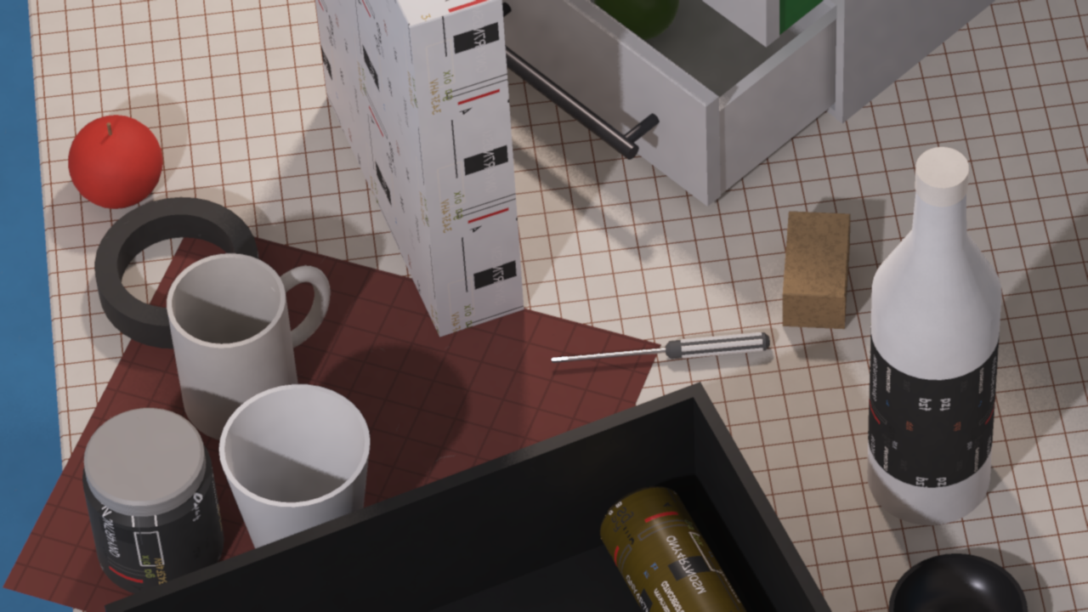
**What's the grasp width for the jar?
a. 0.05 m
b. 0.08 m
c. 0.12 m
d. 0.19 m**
b. 0.08 m

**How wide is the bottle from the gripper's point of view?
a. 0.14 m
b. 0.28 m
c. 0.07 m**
c. 0.07 m

